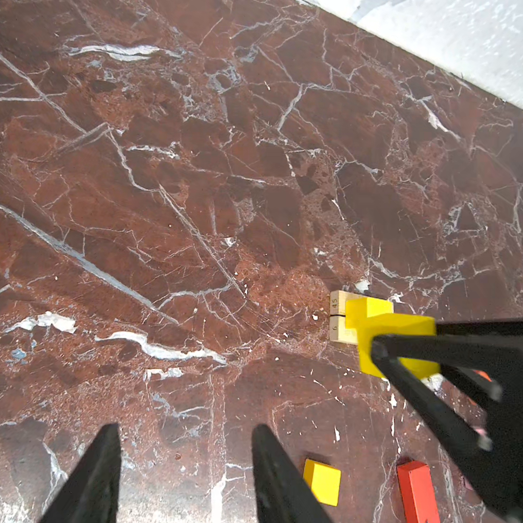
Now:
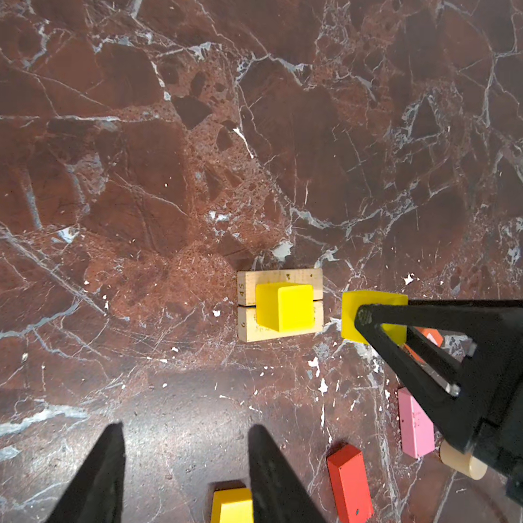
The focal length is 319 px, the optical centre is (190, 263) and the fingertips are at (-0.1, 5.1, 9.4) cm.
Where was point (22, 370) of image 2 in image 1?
[192, 319]
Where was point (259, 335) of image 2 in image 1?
[347, 338]
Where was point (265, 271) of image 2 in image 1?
[352, 293]
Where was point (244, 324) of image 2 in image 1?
[335, 327]
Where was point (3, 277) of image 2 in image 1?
[191, 258]
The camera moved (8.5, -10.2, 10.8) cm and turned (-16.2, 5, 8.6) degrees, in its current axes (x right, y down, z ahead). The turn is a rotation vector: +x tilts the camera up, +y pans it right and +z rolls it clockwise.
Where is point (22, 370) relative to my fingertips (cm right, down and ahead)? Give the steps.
Same point in image 1: (192, 319)
Lens distortion: small
With the camera's turn undone = (192, 319) rotated by (16.2, -5, -8.6) degrees = (166, 230)
Disparity in x = 166 - 22 = 144 px
Pixels from centre = 166 - 190 = -24 px
Depth = (focal length * move right - pixels from centre * move ahead) / disparity = (319 * 8.5 - (-24) * 10.8) / 144 = (2711.5 - (-259.2)) / 144 = 2970.7 / 144 = 20.6 cm
Right of the camera: about -10.9 cm
Down from the camera: about 6.5 cm
Offset = (right, down, depth) - fingertips = (-10.9, 6.5, 20.6) - (-0.1, 5.1, 9.4) = (-10.8, 1.4, 11.2) cm
Between the fingers? no
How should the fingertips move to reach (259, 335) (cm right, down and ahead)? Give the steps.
Same point in image 1: (347, 338)
Lens distortion: small
With the camera's turn undone = (347, 338) rotated by (16.2, -5, -8.6) degrees = (314, 225)
Disparity in y = 225 - 335 = -110 px
Pixels from centre = 225 - 263 = -38 px
Depth = (focal length * move down - pixels from centre * move ahead) / disparity = (319 * (-10.2) - (-38) * 10.8) / (-110) = (-3253.8 - (-410.4)) / (-110) = -2843.4 / (-110) = 25.8 cm
Right of the camera: about 5.5 cm
Down from the camera: about 5.5 cm
Offset = (right, down, depth) - fingertips = (5.5, 5.5, 25.8) - (-0.1, 5.1, 9.4) = (5.6, 0.4, 16.4) cm
Between the fingers? no
